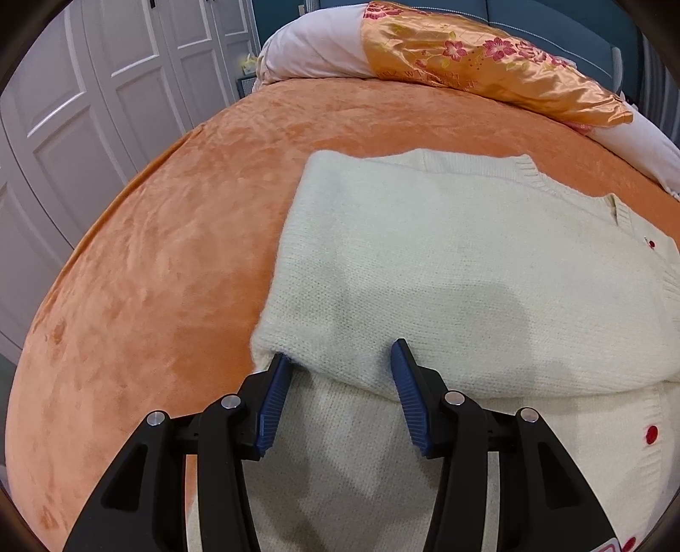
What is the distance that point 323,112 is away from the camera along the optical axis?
13.42 inches

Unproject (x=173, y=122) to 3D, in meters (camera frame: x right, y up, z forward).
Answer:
(-0.759, 0.733, 0.834)

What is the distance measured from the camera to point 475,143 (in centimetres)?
25.5

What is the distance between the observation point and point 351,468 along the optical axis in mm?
90

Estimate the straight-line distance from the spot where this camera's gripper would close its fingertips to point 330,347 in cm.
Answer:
1.6

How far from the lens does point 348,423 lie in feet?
0.334

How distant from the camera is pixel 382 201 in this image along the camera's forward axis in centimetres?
16.0

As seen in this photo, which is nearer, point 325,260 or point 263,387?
point 263,387

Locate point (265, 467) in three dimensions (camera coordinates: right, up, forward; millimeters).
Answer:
(-33, -80, 91)

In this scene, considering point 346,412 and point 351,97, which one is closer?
point 346,412

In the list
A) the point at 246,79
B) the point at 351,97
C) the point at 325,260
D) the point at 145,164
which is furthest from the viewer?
the point at 246,79

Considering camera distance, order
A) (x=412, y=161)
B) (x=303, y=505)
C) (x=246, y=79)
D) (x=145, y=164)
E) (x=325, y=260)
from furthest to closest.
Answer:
(x=246, y=79) → (x=145, y=164) → (x=412, y=161) → (x=325, y=260) → (x=303, y=505)

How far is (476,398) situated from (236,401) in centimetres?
9.8

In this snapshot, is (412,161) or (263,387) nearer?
(263,387)

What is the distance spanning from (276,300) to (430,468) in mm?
106

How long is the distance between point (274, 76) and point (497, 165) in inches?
27.94

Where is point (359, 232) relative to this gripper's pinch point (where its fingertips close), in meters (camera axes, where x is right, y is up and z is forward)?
(0.011, 0.064, 0.017)

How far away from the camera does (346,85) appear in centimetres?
47.8

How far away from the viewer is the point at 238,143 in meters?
0.293

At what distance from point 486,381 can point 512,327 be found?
0.100 ft

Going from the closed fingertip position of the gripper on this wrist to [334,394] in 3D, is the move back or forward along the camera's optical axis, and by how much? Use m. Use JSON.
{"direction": "back", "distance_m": 0.020}

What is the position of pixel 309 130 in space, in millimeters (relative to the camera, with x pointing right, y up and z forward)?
(-41, 199, 295)

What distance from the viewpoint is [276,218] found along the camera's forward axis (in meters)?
0.186

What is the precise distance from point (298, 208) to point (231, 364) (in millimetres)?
99

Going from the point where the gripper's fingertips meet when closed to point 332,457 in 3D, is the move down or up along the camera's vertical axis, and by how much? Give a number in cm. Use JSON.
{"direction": "down", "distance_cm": 3.8}

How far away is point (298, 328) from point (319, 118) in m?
0.329

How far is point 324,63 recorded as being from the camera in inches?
20.18
